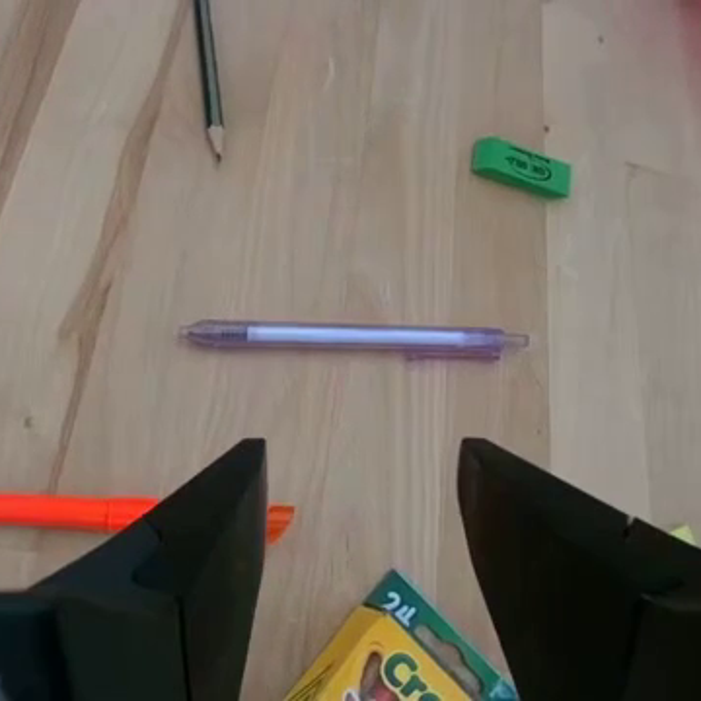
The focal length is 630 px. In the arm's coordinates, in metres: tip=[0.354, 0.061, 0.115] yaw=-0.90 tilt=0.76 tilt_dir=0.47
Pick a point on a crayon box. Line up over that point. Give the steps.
Crayon box: at (396, 659)
Where the gripper would land: (262, 535)
Error right in the image ≈ 0.039 m
Error up in the image ≈ -0.039 m
Image right, in the arm's axes = (cos(yaw), sin(yaw)) = (cos(-0.90), sin(-0.90)) = (0.622, -0.783)
Image up, in the arm's axes = (-sin(yaw), cos(yaw)) = (0.783, 0.622)
Move = error right × image right + error up × image up = 0.039 × (0.622, -0.783) + (-0.039) × (0.783, 0.622) = (-0.006, -0.055) m
Goal = tip + move = (0.354, 0.061) + (-0.006, -0.055) = (0.348, 0.006) m
Distance to move = √((-0.006)² + (-0.055)²) = 0.055 m
Lined up before the move (within 0.02 m)? 0.055 ≥ 0.02, so no
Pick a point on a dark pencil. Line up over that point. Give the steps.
Dark pencil: at (213, 113)
Where the gripper would land: (262, 535)
Error right in the image ≈ -0.028 m
Error up in the image ≈ 0.177 m
Image right, in the arm's axes = (cos(yaw), sin(yaw)) = (cos(-0.90), sin(-0.90)) = (0.622, -0.783)
Image up, in the arm's axes = (-sin(yaw), cos(yaw)) = (0.783, 0.622)
Move = error right × image right + error up × image up = -0.028 × (0.622, -0.783) + 0.177 × (0.783, 0.622) = (0.121, 0.132) m
Goal = tip + move = (0.354, 0.061) + (0.121, 0.132) = (0.475, 0.193) m
Distance to move = √(0.121² + 0.132²) = 0.179 m
Lined up before the move (within 0.02 m)? 0.179 ≥ 0.02, so no
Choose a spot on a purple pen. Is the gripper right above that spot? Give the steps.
Purple pen: at (425, 341)
Where the gripper would land: (262, 535)
Error right in the image ≈ 0.064 m
Error up in the image ≈ 0.077 m
Image right, in the arm's axes = (cos(yaw), sin(yaw)) = (cos(-0.90), sin(-0.90)) = (0.622, -0.783)
Image up, in the arm's axes = (-sin(yaw), cos(yaw)) = (0.783, 0.622)
Move = error right × image right + error up × image up = 0.064 × (0.622, -0.783) + 0.077 × (0.783, 0.622) = (0.100, -0.002) m
Goal = tip + move = (0.354, 0.061) + (0.100, -0.002) = (0.454, 0.059) m
Distance to move = √(0.100² + (-0.002)²) = 0.100 m
Lined up (within 0.02 m)? 0.100 ≥ 0.02, so no
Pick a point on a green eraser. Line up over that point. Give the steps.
Green eraser: at (507, 164)
Where the gripper would land: (262, 535)
Error right in the image ≈ 0.111 m
Error up in the image ≈ 0.172 m
Image right, in the arm's axes = (cos(yaw), sin(yaw)) = (cos(-0.90), sin(-0.90)) = (0.622, -0.783)
Image up, in the arm's axes = (-sin(yaw), cos(yaw)) = (0.783, 0.622)
Move = error right × image right + error up × image up = 0.111 × (0.622, -0.783) + 0.172 × (0.783, 0.622) = (0.204, 0.020) m
Goal = tip + move = (0.354, 0.061) + (0.204, 0.020) = (0.558, 0.081) m
Distance to move = √(0.204² + 0.020²) = 0.205 m
Lined up before the move (within 0.02 m)? 0.205 ≥ 0.02, so no
